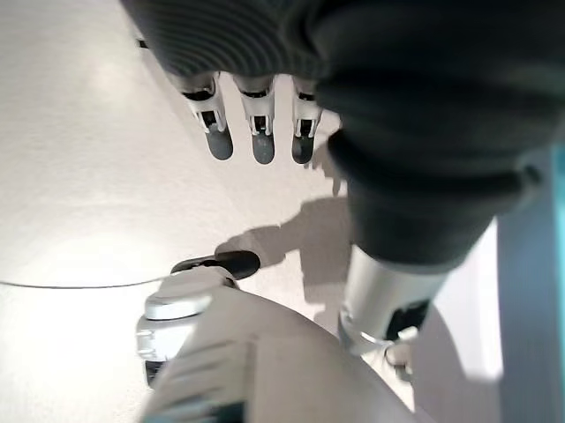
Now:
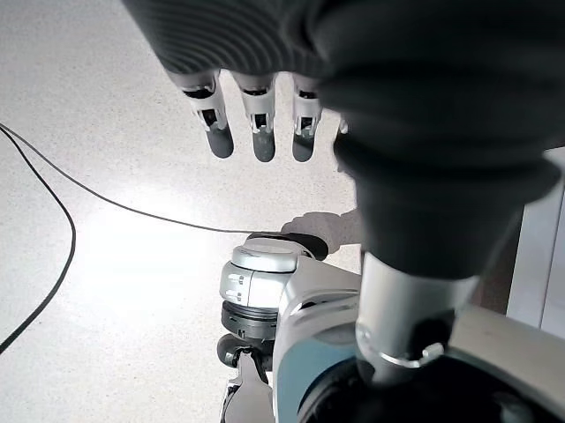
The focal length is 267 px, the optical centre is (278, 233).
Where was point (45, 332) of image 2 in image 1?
out of view
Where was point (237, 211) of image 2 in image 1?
[152, 246]
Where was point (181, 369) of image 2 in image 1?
out of view
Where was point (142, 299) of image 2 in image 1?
[63, 368]
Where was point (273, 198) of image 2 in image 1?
[189, 223]
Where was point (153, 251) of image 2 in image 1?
[63, 312]
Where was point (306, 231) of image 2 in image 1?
[233, 248]
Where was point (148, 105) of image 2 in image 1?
[22, 153]
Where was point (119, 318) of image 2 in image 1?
[41, 397]
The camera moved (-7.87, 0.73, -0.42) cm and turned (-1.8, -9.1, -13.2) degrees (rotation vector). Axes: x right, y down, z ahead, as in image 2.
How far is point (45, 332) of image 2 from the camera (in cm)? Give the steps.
Match in image 1: out of view, so can't triangulate
Depth ≈ 62.5 cm
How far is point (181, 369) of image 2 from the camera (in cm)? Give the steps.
Match in image 1: out of view, so can't triangulate
Depth ≈ 63.7 cm
